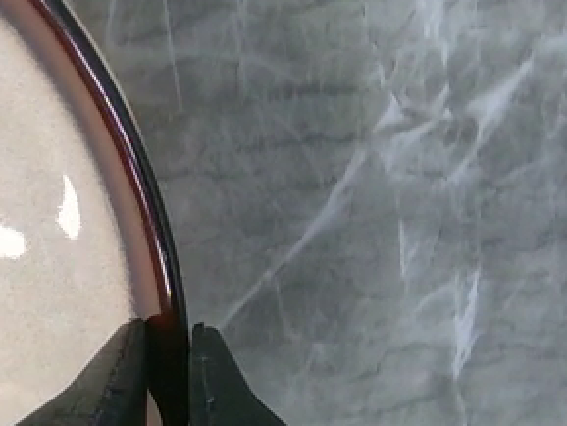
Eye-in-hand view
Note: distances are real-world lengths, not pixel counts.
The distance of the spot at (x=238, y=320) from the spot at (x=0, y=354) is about 6.8 centimetres.
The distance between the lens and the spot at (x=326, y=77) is 20.6 centimetres.
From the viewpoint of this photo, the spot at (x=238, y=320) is 22.2 centimetres away.
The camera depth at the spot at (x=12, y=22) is 15.9 centimetres.
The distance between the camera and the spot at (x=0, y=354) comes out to 18.7 centimetres.
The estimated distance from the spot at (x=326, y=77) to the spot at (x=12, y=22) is 8.3 centimetres.
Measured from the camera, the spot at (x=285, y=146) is 21.0 centimetres away.
